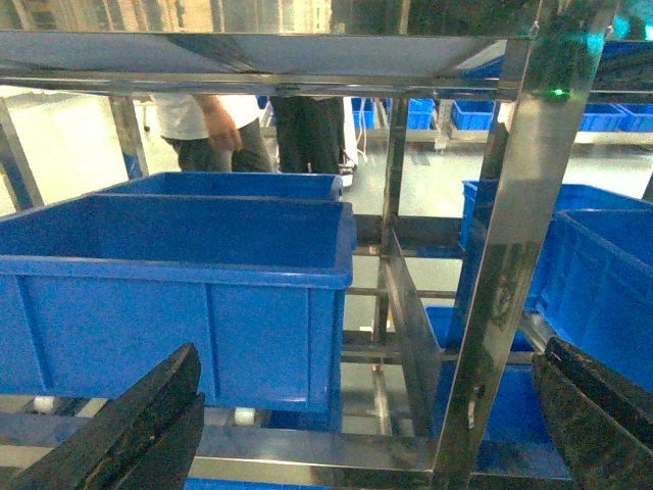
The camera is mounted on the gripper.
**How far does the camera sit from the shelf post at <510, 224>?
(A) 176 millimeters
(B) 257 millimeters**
B

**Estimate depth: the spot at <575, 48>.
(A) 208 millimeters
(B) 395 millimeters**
A

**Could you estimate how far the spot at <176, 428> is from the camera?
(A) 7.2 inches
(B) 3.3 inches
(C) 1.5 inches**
B

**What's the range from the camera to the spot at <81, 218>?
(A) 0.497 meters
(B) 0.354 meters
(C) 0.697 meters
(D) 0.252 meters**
C

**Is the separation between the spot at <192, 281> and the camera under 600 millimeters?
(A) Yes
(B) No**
A

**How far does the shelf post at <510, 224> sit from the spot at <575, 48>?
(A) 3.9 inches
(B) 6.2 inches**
A

